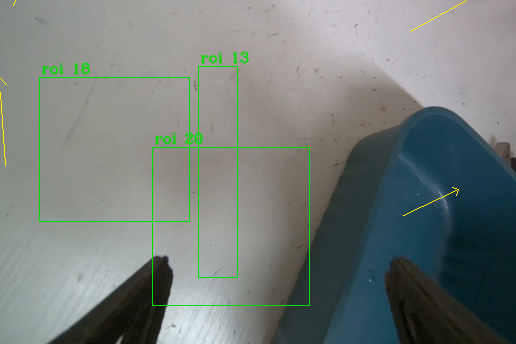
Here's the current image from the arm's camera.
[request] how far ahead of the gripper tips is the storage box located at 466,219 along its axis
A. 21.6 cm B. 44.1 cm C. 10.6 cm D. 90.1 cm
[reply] C. 10.6 cm
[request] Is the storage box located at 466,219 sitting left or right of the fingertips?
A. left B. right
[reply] B. right
